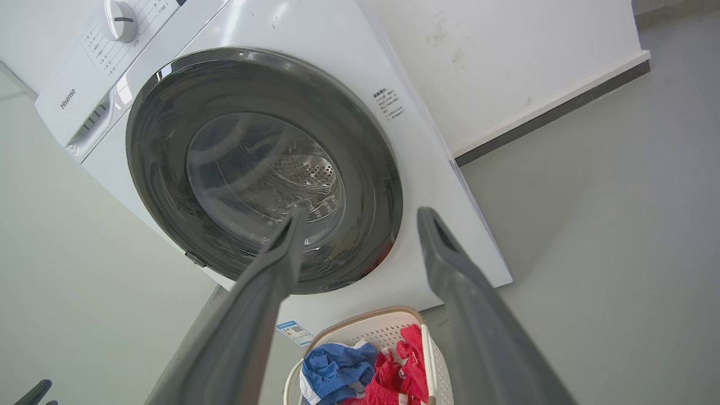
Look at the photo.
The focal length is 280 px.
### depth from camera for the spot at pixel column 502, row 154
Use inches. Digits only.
39.0

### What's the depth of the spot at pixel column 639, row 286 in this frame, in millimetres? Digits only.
471

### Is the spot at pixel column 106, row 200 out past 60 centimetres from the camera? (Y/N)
Y

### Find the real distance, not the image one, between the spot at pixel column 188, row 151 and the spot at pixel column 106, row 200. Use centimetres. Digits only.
103.5

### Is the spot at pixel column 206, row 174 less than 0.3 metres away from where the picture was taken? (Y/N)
N

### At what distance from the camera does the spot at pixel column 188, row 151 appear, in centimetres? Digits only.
48.4

